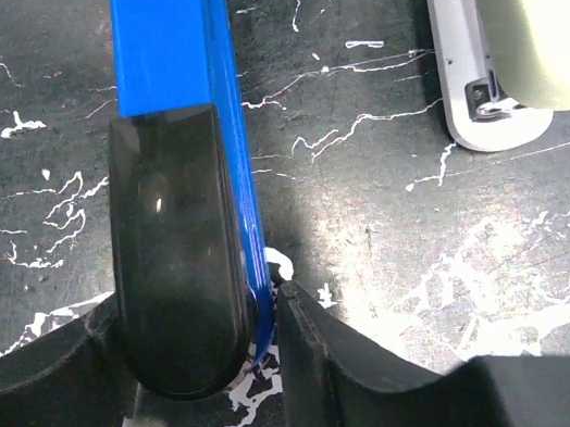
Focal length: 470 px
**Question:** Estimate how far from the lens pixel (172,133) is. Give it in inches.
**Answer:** The camera is 4.0 inches from pixel (172,133).

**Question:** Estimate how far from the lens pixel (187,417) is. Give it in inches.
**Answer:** The camera is 5.9 inches from pixel (187,417).

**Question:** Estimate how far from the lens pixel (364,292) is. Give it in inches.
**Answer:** The camera is 6.1 inches from pixel (364,292).

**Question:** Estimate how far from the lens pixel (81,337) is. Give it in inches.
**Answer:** The camera is 3.5 inches from pixel (81,337).

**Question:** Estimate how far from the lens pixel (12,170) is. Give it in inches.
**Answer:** The camera is 6.1 inches from pixel (12,170).

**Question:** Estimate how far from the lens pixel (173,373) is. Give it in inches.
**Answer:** The camera is 3.7 inches from pixel (173,373).

